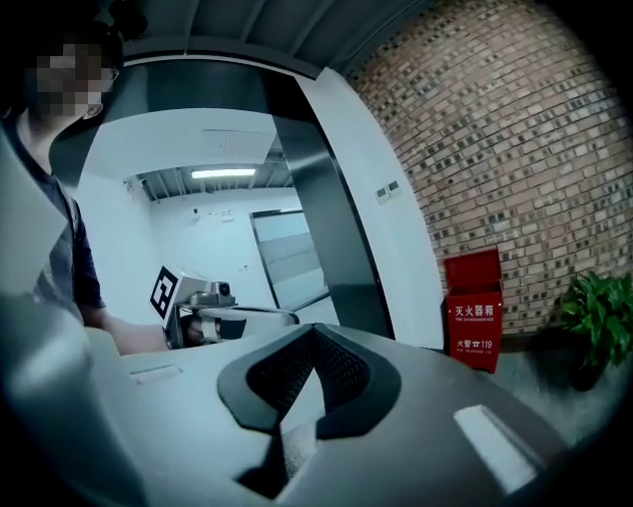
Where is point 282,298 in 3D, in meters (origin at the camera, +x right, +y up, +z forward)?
(-0.794, -1.060, 3.470)

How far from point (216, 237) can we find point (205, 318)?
3520mm

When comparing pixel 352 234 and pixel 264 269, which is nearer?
pixel 352 234

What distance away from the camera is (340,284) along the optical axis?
99.8cm

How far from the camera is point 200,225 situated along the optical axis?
2.81 meters

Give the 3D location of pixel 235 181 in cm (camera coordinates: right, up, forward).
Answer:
(-195.2, 172.6, 318.9)

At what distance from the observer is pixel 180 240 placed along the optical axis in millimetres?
2524

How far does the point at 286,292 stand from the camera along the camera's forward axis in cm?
355.7

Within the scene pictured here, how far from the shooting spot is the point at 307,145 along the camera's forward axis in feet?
3.02

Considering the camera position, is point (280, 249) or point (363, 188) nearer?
point (363, 188)

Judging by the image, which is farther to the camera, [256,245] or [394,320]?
[256,245]

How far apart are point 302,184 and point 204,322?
1.10 metres

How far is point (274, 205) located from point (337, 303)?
3.56 metres

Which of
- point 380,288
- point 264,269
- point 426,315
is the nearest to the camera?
point 380,288

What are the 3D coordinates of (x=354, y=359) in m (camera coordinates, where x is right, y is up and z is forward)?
(0.019, -0.055, 0.068)

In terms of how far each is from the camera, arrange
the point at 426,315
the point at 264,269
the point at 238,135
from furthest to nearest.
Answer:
the point at 264,269
the point at 238,135
the point at 426,315

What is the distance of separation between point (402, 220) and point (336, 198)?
1.530ft

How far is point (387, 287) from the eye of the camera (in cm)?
85.0

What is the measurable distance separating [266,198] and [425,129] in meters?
3.82

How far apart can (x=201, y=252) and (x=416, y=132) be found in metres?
3.78

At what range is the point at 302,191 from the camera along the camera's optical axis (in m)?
1.09

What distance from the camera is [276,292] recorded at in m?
3.43

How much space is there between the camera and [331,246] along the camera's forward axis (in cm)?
98.3
